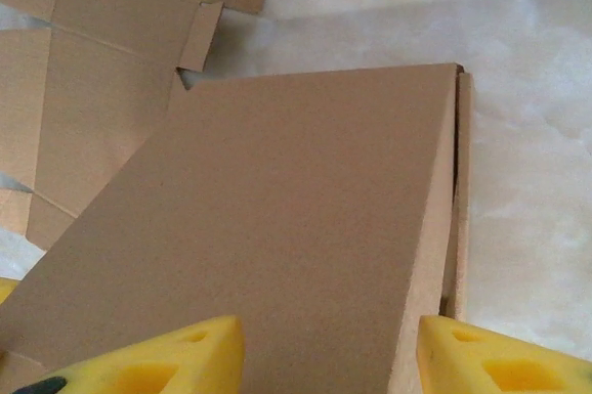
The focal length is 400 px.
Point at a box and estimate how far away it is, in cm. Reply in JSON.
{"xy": [297, 204], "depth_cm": 13.9}
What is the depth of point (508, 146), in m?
0.212
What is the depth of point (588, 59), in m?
0.195
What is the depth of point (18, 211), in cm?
38.6
